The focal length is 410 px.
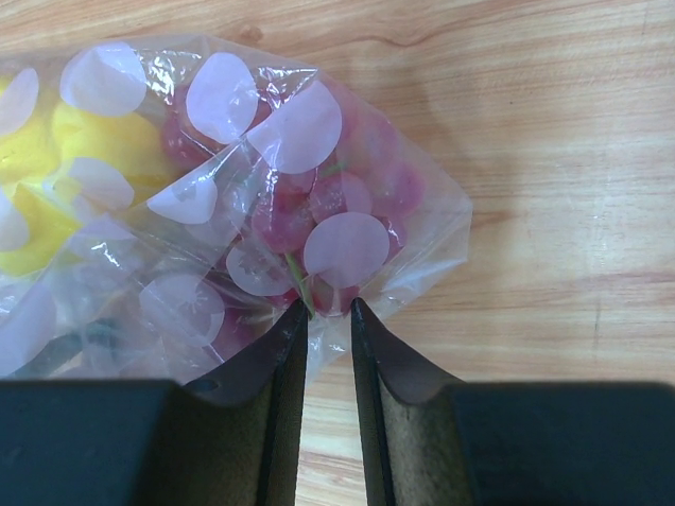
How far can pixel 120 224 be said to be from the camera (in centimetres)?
12.2

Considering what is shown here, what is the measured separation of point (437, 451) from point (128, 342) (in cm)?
11.6

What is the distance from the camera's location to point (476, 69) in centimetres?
13.4

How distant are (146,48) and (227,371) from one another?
10.3 cm

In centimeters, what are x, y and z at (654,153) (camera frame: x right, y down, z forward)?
(9.6, -3.0, 12.4)

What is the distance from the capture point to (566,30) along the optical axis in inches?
4.83

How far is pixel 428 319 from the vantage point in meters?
0.164

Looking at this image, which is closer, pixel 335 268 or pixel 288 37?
pixel 335 268

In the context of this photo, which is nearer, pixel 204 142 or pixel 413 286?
pixel 204 142

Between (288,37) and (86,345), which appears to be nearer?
(86,345)

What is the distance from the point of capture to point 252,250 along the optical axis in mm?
126

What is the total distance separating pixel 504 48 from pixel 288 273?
99mm

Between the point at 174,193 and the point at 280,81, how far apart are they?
44 millimetres

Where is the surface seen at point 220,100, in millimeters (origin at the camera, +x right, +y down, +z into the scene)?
(-34, -44, 118)

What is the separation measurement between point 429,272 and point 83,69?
0.428 ft

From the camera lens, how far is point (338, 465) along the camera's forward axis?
20.3cm

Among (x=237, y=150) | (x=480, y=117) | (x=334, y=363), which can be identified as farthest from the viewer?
(x=334, y=363)

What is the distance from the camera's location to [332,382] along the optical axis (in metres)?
0.190

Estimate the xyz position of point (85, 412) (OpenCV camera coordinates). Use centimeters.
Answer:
(-2.0, 1.2, 3.2)

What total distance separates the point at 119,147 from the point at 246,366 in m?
0.081

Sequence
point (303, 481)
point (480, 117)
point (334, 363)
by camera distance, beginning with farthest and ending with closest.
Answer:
1. point (303, 481)
2. point (334, 363)
3. point (480, 117)

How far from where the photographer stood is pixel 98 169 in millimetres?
120

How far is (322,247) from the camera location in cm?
11.9
